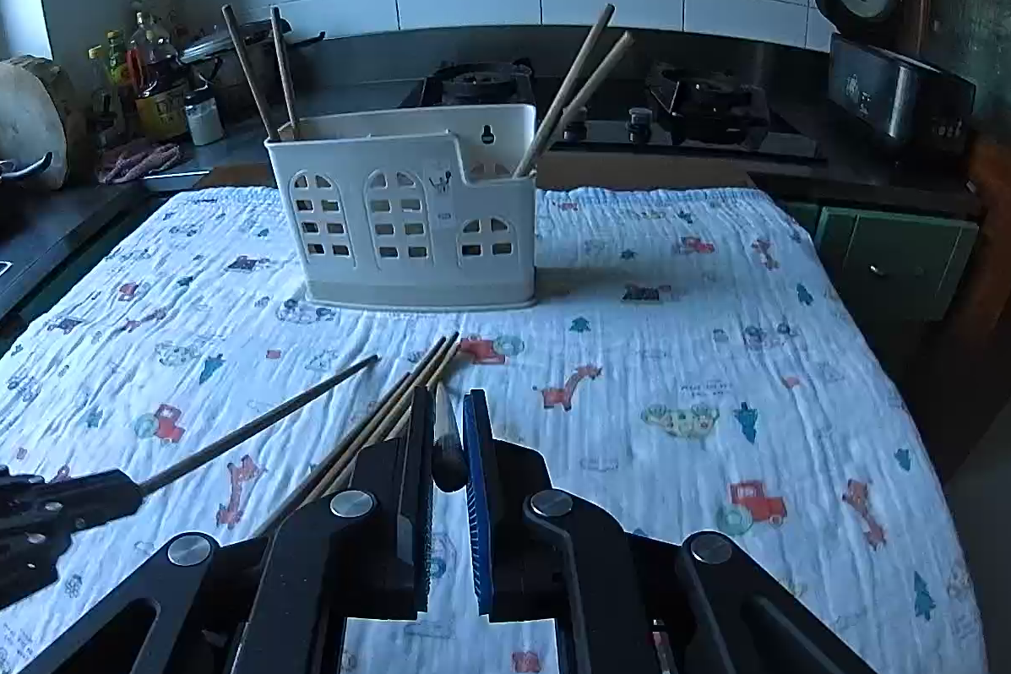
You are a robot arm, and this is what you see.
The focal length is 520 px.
Width of the white perforated utensil holder please. Measure in inches. Round it. Answer in JSON.
Answer: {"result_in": 7}
From the camera, how far is the chopstick at (552, 112)? Measure in inches. Round it. Answer in JSON.
Answer: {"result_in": 12}
depth of the white perforated utensil holder
Measure in inches. Round it. Answer in JSON.
Answer: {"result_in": 14}
